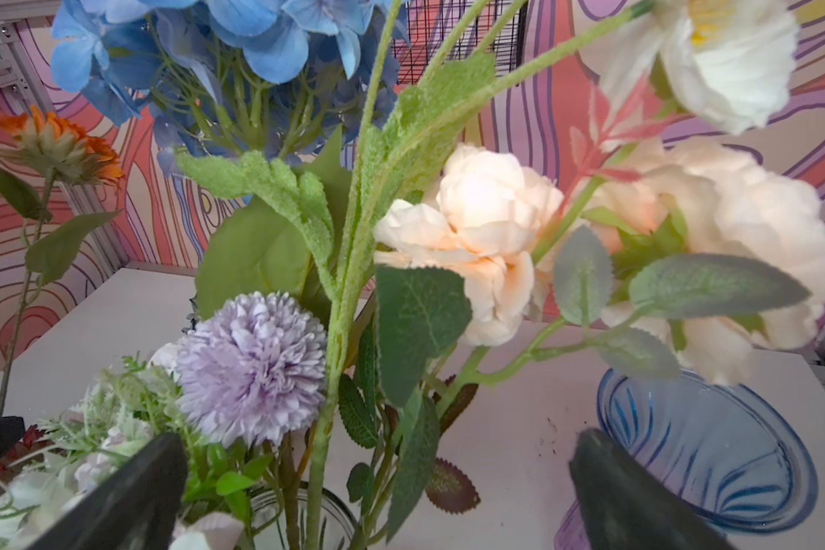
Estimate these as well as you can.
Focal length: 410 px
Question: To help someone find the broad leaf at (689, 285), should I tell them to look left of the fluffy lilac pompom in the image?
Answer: no

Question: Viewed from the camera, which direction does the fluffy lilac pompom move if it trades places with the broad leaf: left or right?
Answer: right

